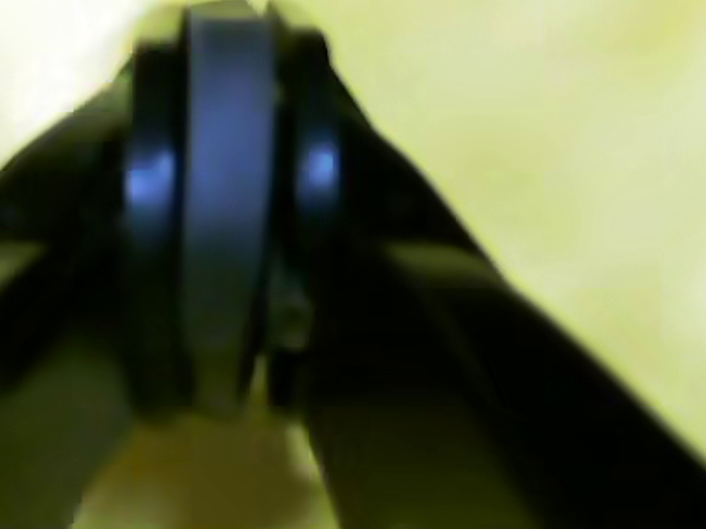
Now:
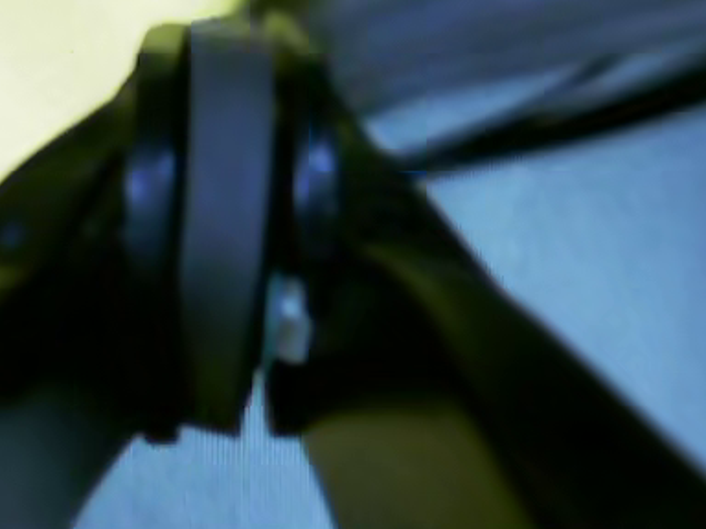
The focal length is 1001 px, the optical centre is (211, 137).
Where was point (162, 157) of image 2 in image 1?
on the gripper
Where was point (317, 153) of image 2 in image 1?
on the gripper
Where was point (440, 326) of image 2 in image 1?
on the gripper
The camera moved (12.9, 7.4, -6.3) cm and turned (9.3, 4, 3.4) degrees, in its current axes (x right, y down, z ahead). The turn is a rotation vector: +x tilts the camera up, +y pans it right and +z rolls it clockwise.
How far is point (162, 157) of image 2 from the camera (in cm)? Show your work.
Same point in image 1: it moves with the camera, so can't triangulate
Depth ≈ 9.5 cm
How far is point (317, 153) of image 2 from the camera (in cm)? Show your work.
Same point in image 1: it moves with the camera, so can't triangulate
Depth ≈ 9.4 cm
